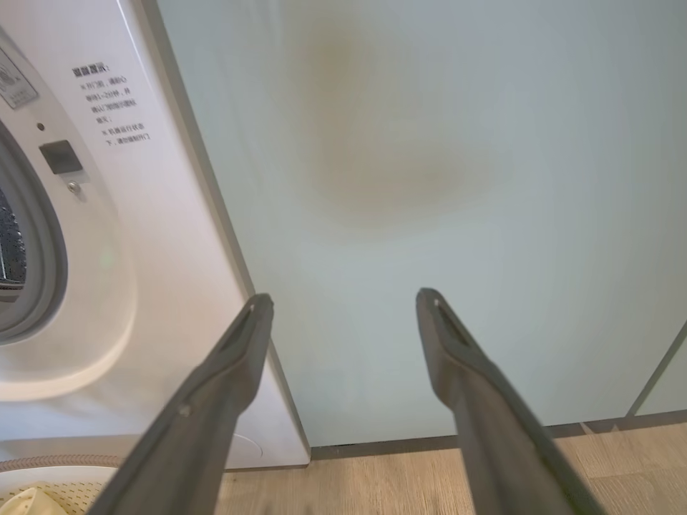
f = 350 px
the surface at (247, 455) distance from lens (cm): 46.2
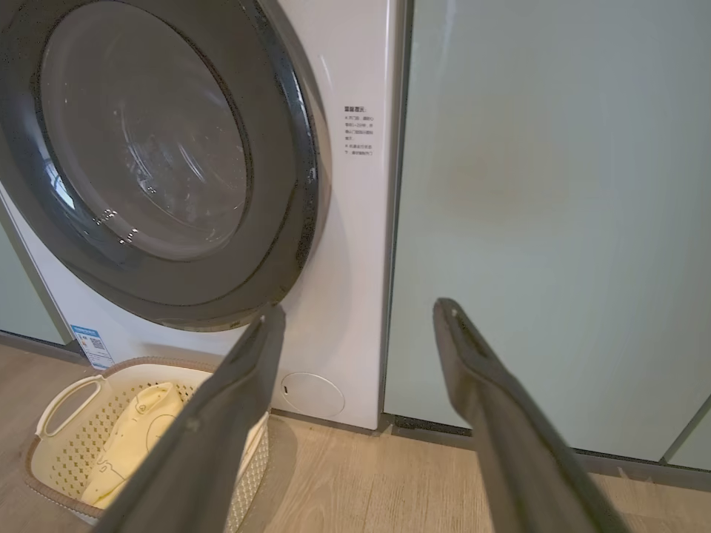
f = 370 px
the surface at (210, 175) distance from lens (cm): 43.9
